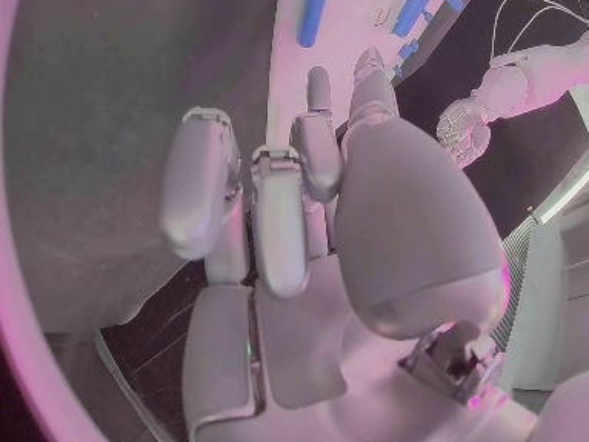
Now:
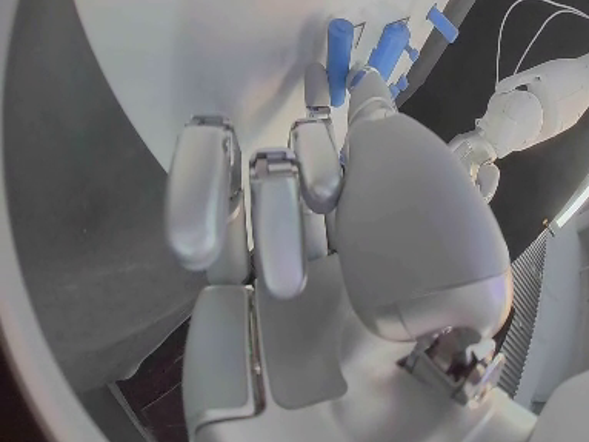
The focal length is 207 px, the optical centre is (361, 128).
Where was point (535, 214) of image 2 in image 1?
[520, 199]
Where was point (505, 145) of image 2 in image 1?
[495, 109]
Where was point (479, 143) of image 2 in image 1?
[473, 107]
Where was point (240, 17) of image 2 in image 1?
out of view
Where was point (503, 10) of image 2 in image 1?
[500, 0]
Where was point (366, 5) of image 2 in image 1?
out of view
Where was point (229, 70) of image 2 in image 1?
out of view
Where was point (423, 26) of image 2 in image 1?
out of view
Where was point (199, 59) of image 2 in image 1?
out of view
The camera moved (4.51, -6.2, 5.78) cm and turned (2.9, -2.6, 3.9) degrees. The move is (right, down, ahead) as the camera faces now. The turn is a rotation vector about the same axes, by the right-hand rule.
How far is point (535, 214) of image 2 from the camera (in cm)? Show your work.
In image 1: (520, 199)
Lens distortion: too large to triangulate
Depth by eye ≈ 85.9 cm
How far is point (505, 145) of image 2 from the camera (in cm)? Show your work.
In image 1: (495, 109)
Lens distortion: too large to triangulate
Depth by eye ≈ 31.2 cm
